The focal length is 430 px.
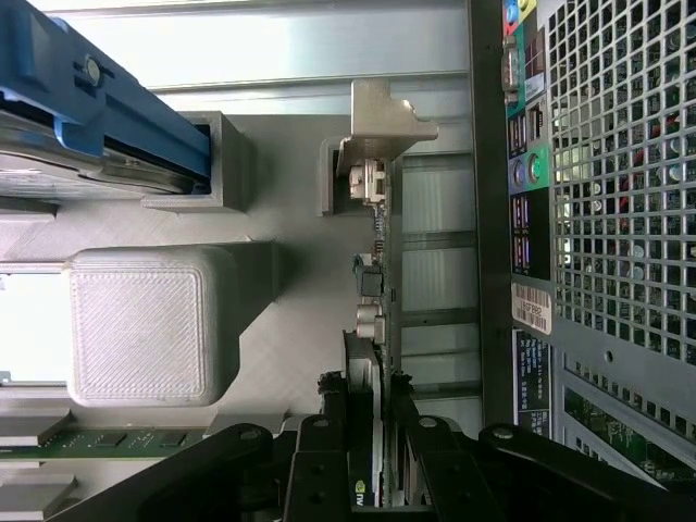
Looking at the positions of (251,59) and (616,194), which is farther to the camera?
(251,59)

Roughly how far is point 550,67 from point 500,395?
148 millimetres

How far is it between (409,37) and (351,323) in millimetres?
145

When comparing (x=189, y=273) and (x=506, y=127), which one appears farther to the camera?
(x=506, y=127)

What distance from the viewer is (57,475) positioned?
219 millimetres

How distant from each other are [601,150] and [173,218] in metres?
0.183

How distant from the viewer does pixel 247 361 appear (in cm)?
21.7

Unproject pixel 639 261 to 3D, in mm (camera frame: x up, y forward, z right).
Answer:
(1, 117, 81)

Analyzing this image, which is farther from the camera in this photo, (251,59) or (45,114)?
(251,59)

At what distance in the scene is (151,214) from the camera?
0.210 meters

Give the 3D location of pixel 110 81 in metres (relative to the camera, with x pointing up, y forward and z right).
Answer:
(0.041, 0.094, -0.053)

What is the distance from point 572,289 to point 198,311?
0.434 feet

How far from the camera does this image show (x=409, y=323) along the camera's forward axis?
22.4cm

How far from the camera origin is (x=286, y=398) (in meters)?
0.219

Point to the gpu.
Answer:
(376,272)

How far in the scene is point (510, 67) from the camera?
0.609 ft

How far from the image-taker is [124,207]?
0.209 metres

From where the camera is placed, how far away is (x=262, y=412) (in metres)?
0.219
